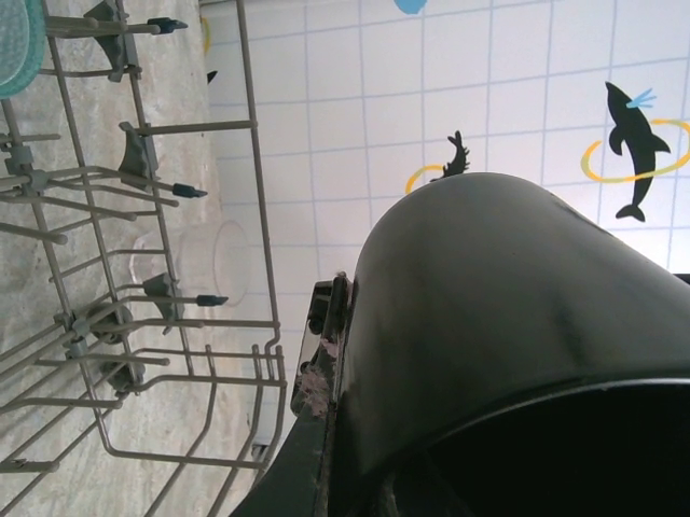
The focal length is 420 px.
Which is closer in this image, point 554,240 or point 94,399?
point 554,240

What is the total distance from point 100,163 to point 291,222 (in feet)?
1.06

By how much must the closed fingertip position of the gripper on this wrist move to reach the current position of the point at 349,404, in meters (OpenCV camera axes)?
(0.000, -0.007, -0.019)

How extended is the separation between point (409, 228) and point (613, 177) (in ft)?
1.92

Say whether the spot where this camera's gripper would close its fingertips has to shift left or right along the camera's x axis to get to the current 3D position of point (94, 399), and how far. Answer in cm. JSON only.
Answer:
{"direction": "left", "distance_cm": 19.1}

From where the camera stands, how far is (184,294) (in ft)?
1.22

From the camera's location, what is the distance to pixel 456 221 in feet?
0.33

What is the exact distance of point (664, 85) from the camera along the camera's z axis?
1.742 ft

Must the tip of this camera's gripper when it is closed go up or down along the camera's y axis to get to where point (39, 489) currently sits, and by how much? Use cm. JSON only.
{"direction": "down", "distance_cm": 12.8}

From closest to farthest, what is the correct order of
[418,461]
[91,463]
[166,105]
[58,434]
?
[418,461], [58,434], [91,463], [166,105]

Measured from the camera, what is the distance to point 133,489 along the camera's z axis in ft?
1.28

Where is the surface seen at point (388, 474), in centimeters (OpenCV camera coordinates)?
(0.6, 3.1, 6.0)

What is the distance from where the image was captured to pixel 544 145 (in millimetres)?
571

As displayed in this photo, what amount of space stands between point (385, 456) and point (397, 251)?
0.165ft

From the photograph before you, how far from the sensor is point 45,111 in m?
0.30

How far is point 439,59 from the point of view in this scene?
56.7 cm

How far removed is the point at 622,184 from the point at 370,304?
61.1 centimetres

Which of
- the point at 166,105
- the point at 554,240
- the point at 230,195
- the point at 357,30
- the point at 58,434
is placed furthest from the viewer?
the point at 230,195

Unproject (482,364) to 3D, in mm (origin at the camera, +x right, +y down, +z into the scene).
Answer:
(20, 15, 60)

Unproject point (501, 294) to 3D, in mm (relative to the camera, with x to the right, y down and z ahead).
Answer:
(27, 6, 72)

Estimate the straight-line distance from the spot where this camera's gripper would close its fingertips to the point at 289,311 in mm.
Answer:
602

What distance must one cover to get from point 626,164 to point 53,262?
0.65 metres

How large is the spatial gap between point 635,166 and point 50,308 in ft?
2.21

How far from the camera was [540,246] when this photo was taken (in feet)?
0.27

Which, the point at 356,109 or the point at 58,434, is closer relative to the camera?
the point at 58,434

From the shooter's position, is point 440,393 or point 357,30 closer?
point 440,393

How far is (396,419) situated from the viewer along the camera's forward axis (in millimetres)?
64
